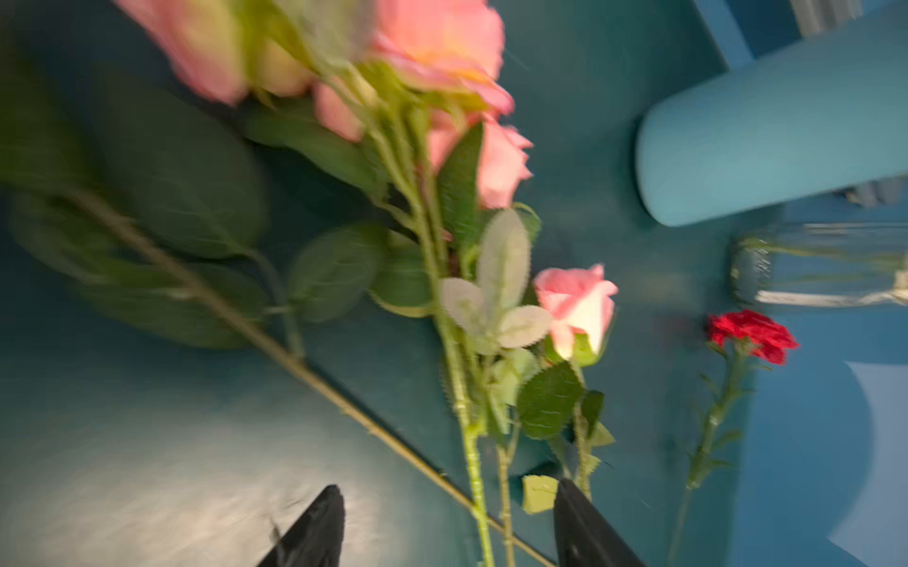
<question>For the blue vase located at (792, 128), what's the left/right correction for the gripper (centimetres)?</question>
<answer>Maybe 19.8 cm to the right.</answer>
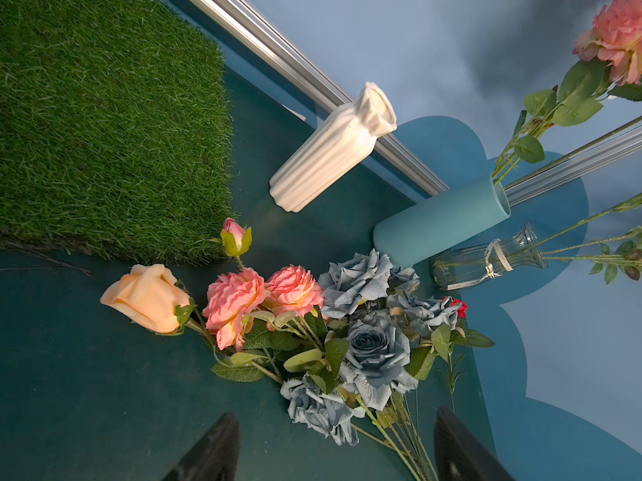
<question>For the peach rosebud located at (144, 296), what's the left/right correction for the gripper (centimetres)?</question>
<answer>Maybe 14.1 cm to the left.</answer>
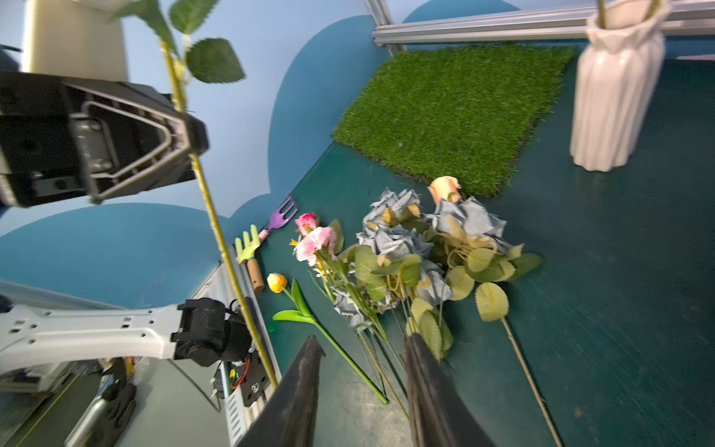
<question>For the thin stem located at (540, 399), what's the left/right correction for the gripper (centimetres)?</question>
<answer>Maybe 18.5 cm to the right.</answer>
